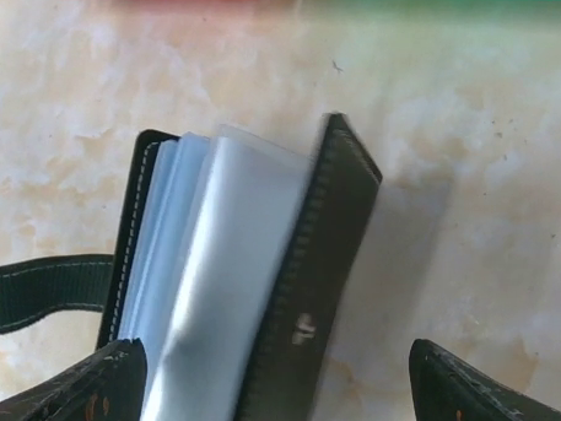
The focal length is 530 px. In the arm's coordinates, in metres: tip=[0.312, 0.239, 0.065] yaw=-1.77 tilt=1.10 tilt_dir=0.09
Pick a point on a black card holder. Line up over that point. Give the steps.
Black card holder: pixel (285, 362)
Where the gripper would land: (314, 351)
Gap right in the image: about 0.006 m, after correcting for the viewing angle (in raw pixels, the point is left of the landing spot)
Gap up in the image: about -0.003 m
Image right, in the arm's axes = (cos(yaw), sin(yaw)) = (cos(-1.77), sin(-1.77)) = (-0.198, -0.980)
Image up, in the arm's axes = (-sin(yaw), cos(yaw)) = (0.980, -0.198)
Move = gap right * image right + gap up * image up = 0.006 * (-0.198, -0.980) + (-0.003) * (0.980, -0.198) = (-0.004, -0.005) m
New position = tip + move = (0.312, 0.239) + (-0.004, -0.005) = (0.308, 0.234) m
Distance to move = sqrt((-0.004)^2 + (-0.005)^2) = 0.006 m
Lined up to begin with (within 0.02 m)? 0.006 < 0.02, so yes
